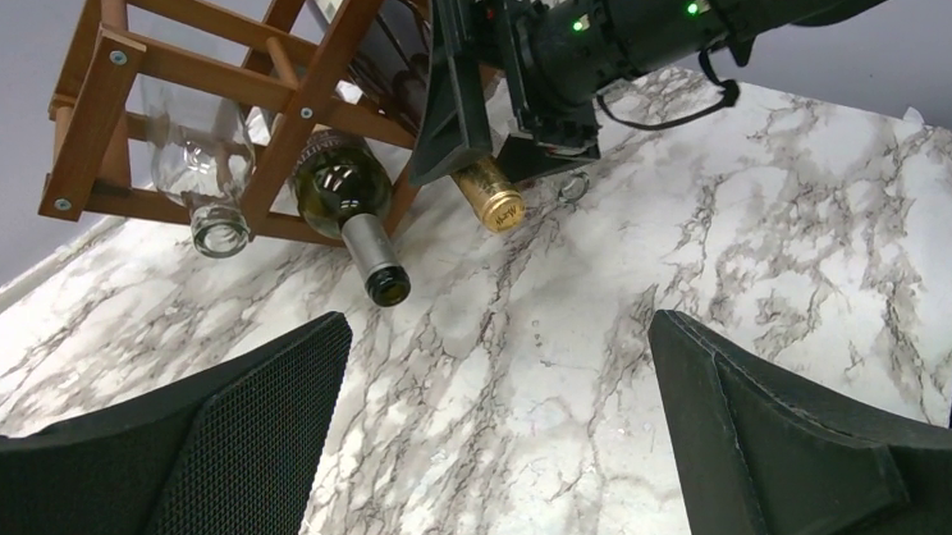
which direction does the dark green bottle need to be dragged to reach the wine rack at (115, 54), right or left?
left

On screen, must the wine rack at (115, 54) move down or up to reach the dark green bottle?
down

